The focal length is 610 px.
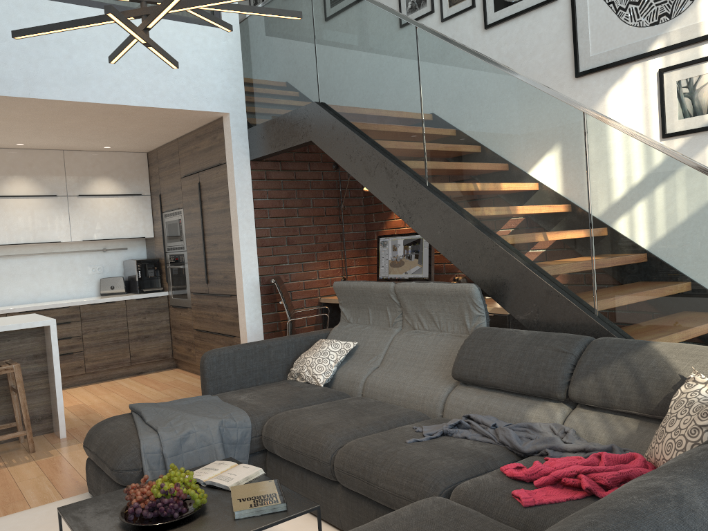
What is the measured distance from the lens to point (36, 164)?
6149 millimetres

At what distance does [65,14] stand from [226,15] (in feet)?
4.23

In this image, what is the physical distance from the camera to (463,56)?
3.33 meters

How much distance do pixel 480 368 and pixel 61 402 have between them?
309 cm

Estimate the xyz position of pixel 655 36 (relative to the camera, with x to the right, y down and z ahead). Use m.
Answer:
(1.79, -1.35, 3.63)

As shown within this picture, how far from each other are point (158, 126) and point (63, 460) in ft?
9.76

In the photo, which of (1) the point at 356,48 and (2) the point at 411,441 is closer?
(2) the point at 411,441

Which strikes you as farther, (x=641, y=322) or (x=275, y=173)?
(x=275, y=173)

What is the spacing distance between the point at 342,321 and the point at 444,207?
3.78 ft

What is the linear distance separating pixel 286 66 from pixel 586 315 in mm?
3081

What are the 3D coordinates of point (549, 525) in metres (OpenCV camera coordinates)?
(0.56, 0.75, 1.76)

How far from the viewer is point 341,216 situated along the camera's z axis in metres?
5.85

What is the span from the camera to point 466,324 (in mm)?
3255

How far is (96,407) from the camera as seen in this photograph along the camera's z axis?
17.0ft

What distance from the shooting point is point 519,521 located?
182cm

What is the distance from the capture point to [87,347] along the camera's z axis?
20.2 feet

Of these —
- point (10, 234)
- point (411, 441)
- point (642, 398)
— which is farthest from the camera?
point (10, 234)

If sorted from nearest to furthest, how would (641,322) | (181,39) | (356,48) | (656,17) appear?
1. (641,322)
2. (656,17)
3. (356,48)
4. (181,39)

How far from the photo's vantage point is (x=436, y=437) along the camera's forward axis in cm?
253

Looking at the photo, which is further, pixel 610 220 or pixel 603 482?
pixel 610 220

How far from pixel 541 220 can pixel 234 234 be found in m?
2.98

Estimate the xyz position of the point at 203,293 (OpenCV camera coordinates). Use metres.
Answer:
(-1.46, 0.27, 5.95)

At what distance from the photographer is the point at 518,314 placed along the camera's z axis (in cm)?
312
